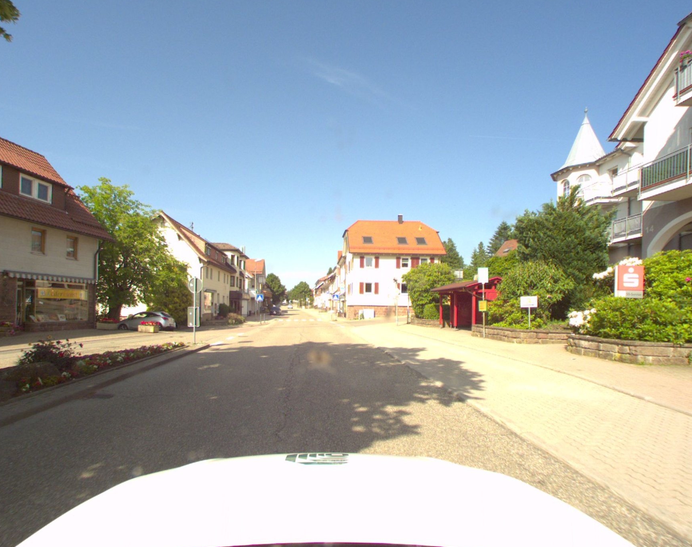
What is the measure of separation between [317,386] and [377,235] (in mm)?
39902

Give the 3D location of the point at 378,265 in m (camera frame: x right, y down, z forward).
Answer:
(3.41, -0.73, 43.75)

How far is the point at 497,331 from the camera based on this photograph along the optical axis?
1709cm

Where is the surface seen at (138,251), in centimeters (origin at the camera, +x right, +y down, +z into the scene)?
(-1518, -160, 2715)

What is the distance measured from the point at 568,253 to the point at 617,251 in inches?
466

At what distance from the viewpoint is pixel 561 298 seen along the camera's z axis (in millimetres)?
16991

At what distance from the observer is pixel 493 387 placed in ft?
24.0

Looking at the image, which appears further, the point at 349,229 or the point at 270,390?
the point at 349,229

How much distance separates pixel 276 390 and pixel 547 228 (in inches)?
649

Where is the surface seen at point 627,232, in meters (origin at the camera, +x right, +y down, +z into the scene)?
(16.21, -2.22, 24.38)

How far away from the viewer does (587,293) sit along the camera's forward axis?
17.9 meters

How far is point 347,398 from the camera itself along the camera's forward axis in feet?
21.1

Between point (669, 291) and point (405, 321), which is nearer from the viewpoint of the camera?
point (669, 291)

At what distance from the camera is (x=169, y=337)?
62.2 ft

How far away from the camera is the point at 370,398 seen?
6.46 m

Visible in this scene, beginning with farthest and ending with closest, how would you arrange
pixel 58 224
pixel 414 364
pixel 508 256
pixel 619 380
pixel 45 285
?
1. pixel 508 256
2. pixel 45 285
3. pixel 58 224
4. pixel 414 364
5. pixel 619 380

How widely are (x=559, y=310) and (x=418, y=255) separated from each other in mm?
25973

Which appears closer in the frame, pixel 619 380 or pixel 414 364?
pixel 619 380

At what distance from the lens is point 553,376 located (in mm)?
8682

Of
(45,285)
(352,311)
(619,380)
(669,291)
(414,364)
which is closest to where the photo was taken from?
(619,380)

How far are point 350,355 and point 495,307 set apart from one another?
9.19 meters

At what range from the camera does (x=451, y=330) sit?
2288 centimetres

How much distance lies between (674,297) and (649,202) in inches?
313
